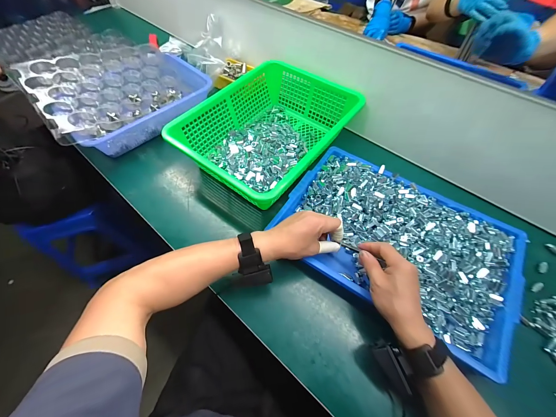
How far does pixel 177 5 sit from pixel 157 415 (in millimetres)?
1339

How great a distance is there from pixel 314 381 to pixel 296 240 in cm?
22.1

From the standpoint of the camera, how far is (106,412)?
207mm

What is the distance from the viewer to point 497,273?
1.433 ft

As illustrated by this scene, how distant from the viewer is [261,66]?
2.149ft

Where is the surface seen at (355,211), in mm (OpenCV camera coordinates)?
(164, 7, 517)

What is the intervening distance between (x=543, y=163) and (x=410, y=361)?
0.408 m

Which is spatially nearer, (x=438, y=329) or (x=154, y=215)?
(x=438, y=329)

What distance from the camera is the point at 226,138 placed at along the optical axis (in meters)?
0.650

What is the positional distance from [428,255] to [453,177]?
22.12 inches

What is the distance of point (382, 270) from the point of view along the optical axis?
385 mm

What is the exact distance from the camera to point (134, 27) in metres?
1.170

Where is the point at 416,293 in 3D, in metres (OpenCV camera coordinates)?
(0.203, 0.125, 0.356)

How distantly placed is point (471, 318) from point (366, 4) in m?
1.462

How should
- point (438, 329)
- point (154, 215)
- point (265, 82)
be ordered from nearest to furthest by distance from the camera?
point (438, 329) → point (154, 215) → point (265, 82)

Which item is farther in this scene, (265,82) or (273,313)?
(265,82)

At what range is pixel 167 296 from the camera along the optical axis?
1.114 feet

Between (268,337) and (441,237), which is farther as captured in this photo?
(441,237)

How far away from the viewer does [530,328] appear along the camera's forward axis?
16.62 inches

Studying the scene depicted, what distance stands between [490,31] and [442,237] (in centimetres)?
45.1

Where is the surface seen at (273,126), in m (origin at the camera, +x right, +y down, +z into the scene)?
(-0.011, -0.233, 0.685)

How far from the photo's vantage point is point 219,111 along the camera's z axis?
60.7cm

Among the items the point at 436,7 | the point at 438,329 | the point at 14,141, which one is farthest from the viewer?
the point at 436,7
